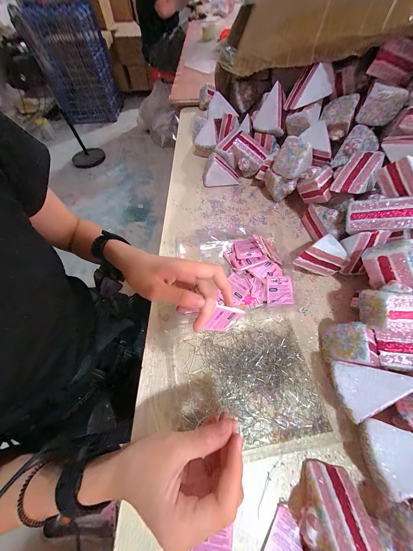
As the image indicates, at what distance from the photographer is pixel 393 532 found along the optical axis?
193mm

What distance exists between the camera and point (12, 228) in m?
0.641

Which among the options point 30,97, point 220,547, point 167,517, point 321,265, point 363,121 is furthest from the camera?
point 30,97

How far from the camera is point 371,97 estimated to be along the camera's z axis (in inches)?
13.99

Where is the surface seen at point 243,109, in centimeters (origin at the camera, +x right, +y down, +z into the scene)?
(10.2, -45.0, 53.7)

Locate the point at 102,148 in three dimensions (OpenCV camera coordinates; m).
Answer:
(-1.103, -1.347, 2.088)

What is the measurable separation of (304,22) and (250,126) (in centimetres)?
23.2

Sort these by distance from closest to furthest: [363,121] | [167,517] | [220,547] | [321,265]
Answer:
1. [167,517]
2. [220,547]
3. [321,265]
4. [363,121]

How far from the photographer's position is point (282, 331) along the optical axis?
0.320 meters

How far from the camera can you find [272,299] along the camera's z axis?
1.089ft

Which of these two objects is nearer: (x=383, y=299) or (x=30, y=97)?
(x=383, y=299)

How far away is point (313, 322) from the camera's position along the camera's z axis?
330mm

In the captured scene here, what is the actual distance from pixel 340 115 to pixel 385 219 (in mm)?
249

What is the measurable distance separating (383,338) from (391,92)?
1.372ft

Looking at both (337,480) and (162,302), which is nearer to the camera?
(337,480)

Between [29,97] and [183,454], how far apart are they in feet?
8.037

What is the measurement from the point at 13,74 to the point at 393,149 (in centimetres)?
238.7

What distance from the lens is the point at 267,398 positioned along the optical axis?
278 millimetres

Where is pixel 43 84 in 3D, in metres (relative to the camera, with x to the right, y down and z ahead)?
(-1.251, -1.468, 1.519)

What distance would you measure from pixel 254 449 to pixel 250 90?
2.446 ft

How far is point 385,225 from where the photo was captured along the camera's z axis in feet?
0.996

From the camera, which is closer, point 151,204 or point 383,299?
point 383,299

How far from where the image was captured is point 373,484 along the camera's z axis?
0.233m
